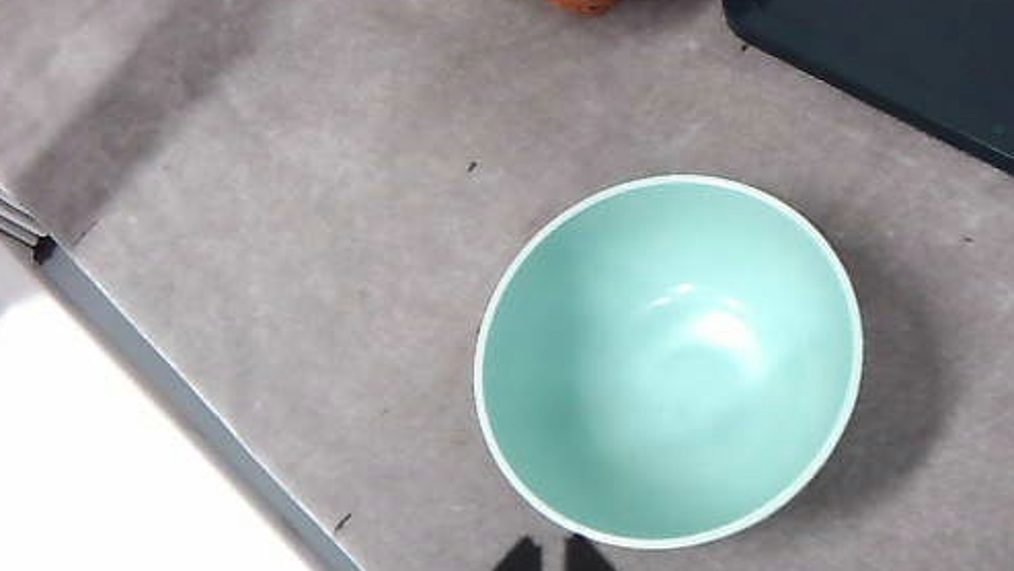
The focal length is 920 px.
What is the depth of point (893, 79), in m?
0.34
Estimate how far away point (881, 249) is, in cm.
32.5
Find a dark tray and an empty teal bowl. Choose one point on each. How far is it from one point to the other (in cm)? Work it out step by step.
Dark tray: pixel (996, 9), depth ≈ 33.6 cm
Empty teal bowl: pixel (668, 360), depth ≈ 33.0 cm
Difference across the image ≈ 17.4 cm
Depth difference = 33.6 - 33.0 = 0.6 cm
Total distance = √(difference across the image² + depth difference²) = √(17.4² + 0.6²) = 17.4 cm
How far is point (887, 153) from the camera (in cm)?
33.6
